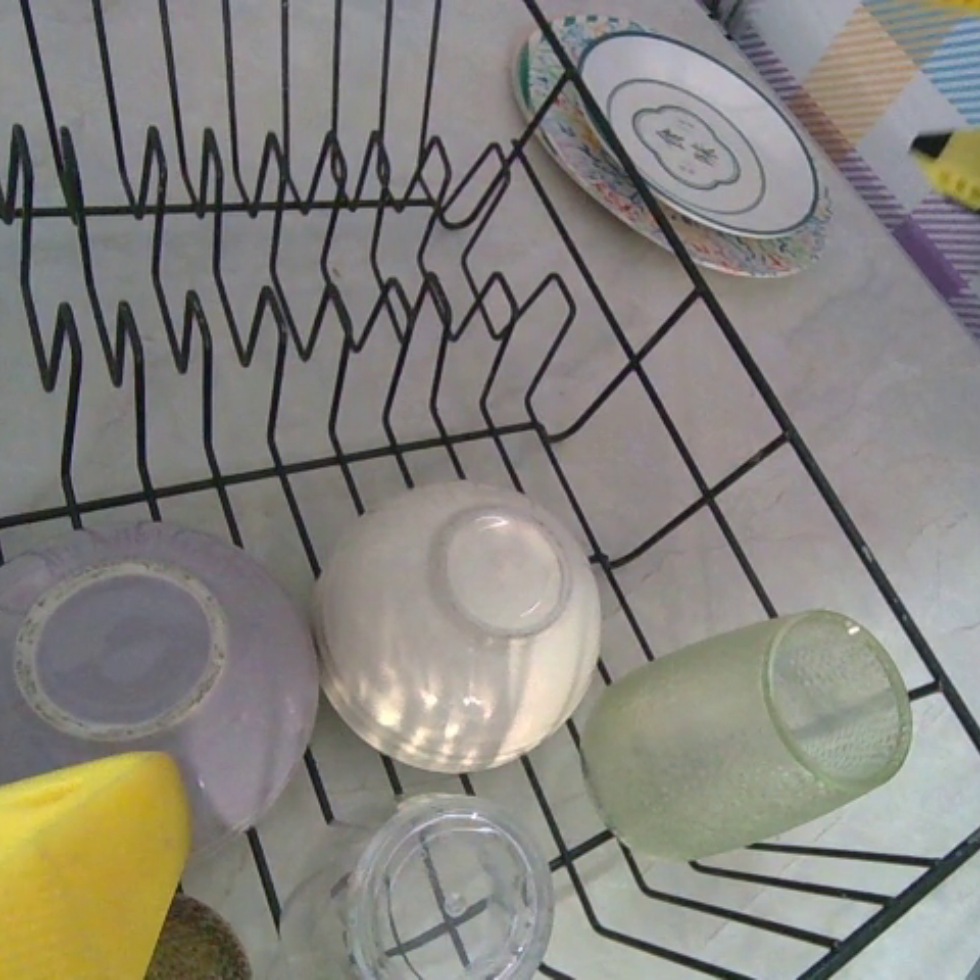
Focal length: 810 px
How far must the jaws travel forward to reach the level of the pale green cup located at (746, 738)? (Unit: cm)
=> 12.0 centimeters.
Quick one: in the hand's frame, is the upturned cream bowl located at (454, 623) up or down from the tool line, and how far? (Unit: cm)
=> 8.3 centimeters down.
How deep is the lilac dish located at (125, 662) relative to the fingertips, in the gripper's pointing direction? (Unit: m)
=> 0.105 meters.
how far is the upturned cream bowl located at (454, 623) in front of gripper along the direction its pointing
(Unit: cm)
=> 15.1 centimeters.
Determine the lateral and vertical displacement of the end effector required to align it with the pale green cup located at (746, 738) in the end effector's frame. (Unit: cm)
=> 5.0 centimeters right; 10.3 centimeters down.
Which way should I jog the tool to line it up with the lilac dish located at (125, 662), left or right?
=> Left.
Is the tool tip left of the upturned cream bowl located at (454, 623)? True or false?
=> False.
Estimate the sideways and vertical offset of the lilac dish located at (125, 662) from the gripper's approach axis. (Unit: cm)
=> 12.3 centimeters left; 6.3 centimeters down.
